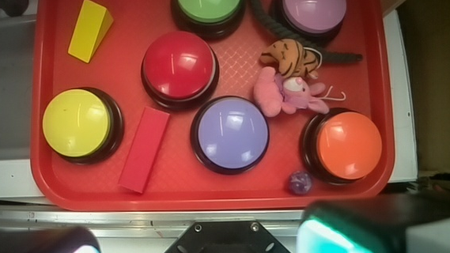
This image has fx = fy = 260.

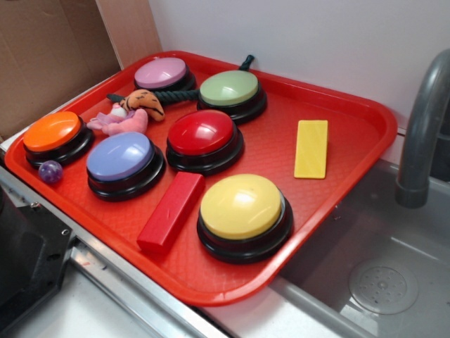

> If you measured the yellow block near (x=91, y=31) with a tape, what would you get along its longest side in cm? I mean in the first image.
Roughly 6.5 cm.
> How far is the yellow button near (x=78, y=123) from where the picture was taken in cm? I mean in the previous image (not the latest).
It's roughly 26.5 cm from the lens.
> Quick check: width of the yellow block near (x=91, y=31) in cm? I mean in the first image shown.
Best guess: 3.4 cm.
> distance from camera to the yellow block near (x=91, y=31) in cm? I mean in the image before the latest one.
The yellow block near (x=91, y=31) sits about 28.9 cm away.
